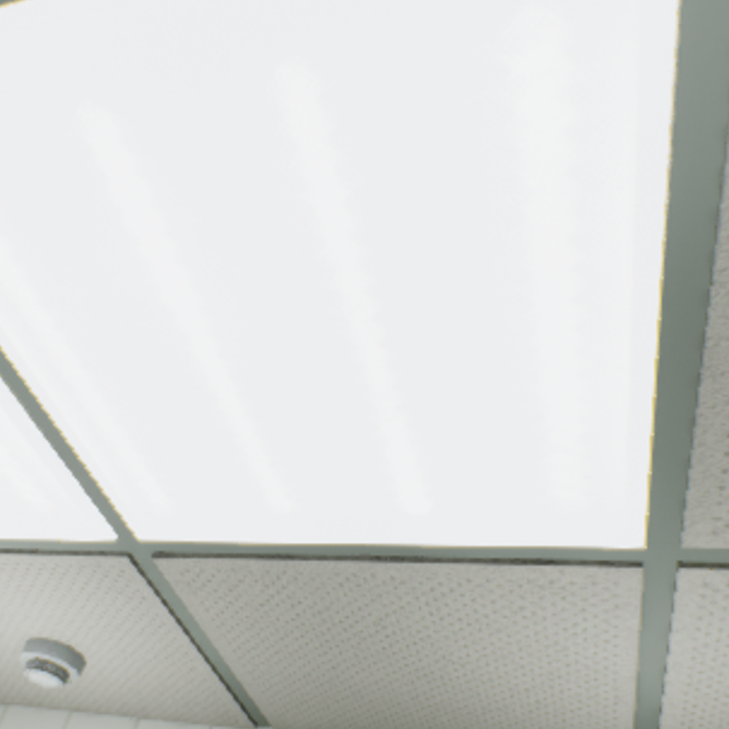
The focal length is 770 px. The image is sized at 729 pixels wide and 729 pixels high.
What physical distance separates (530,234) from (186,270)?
44 centimetres

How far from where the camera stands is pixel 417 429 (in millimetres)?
1158

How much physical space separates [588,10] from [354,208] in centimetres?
30

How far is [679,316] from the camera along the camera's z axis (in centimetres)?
97

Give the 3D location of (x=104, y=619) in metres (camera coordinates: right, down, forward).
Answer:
(-0.64, 0.63, 1.78)

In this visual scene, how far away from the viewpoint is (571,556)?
1.33 m

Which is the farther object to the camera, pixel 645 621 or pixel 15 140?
pixel 645 621

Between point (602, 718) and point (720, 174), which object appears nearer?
point (720, 174)

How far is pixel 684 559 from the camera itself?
4.20ft

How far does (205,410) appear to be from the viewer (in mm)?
1207

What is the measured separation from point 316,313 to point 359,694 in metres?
1.17

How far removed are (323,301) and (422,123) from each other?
0.88ft

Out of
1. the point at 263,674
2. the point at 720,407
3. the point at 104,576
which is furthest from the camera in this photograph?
the point at 263,674

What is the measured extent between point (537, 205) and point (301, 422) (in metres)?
0.49

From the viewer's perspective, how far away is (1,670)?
6.99ft

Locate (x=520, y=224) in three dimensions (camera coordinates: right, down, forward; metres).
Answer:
(0.17, -0.15, 0.91)

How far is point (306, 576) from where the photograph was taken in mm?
1488

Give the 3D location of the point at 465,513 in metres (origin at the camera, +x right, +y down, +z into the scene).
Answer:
(0.16, 0.25, 1.27)

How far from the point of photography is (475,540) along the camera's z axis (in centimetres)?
132

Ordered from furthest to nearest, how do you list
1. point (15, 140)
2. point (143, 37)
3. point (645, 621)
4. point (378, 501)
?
point (645, 621)
point (378, 501)
point (15, 140)
point (143, 37)

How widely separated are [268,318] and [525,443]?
0.42 meters

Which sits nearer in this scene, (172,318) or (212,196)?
(212,196)

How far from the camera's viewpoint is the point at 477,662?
5.27 ft
